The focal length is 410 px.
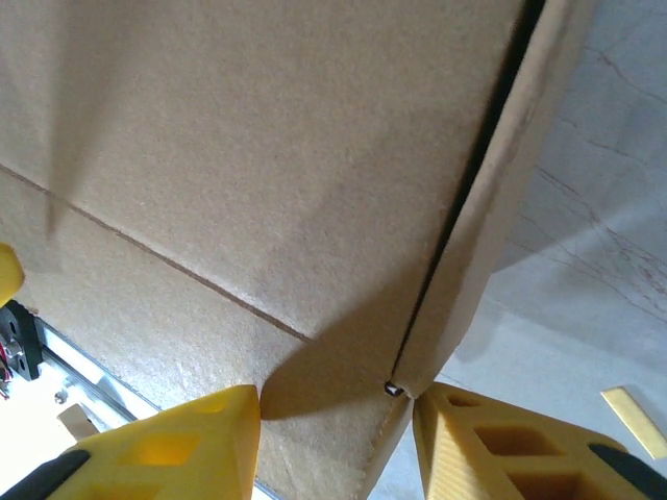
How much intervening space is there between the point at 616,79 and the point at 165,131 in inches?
3.56

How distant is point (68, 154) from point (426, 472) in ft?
0.356

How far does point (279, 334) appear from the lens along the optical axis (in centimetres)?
8.2

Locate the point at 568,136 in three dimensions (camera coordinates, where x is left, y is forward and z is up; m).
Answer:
(-0.053, 0.089, 0.025)

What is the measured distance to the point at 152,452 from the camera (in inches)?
2.80

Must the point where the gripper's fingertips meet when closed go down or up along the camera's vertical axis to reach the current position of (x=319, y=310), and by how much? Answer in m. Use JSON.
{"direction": "up", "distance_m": 0.024}

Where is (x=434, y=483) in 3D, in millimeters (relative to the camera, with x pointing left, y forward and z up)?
(-20, 76, -44)

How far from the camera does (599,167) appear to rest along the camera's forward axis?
8.8 centimetres

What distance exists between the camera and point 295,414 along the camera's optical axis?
8.8cm

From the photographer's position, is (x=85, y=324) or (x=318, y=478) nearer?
(x=318, y=478)

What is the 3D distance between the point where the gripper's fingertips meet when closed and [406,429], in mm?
60

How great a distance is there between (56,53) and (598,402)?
0.154 meters

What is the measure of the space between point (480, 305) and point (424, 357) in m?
0.050

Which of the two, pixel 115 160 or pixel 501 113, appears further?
pixel 115 160

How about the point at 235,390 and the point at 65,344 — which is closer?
the point at 235,390

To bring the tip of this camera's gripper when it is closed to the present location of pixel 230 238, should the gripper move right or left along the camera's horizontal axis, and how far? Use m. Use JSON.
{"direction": "left", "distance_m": 0.021}

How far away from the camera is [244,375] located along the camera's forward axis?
0.303ft

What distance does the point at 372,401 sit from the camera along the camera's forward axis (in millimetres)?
77

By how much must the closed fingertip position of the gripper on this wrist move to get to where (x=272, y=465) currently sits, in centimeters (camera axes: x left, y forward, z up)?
(1.5, 0.7, -1.7)

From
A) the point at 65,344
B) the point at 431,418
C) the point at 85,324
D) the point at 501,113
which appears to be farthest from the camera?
the point at 65,344

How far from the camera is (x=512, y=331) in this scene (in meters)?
0.110

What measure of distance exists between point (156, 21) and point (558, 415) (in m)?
0.133

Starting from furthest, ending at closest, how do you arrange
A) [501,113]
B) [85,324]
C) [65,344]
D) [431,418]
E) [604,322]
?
[65,344] > [85,324] > [604,322] > [431,418] > [501,113]

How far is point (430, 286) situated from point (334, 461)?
4.9 cm

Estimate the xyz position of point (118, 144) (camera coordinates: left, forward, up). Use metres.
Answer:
(0.045, 0.088, 0.023)

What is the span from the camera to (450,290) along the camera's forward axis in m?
0.063

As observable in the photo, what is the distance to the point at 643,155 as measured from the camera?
0.274 ft
